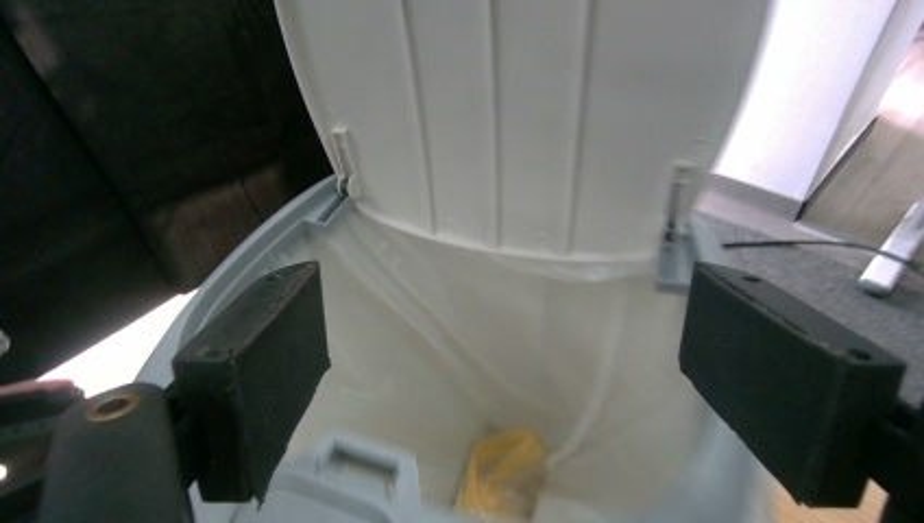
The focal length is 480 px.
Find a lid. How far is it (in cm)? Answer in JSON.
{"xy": [515, 112], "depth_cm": 17.7}
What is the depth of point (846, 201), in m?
1.565
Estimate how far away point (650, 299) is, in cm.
20.4
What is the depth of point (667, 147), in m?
0.166
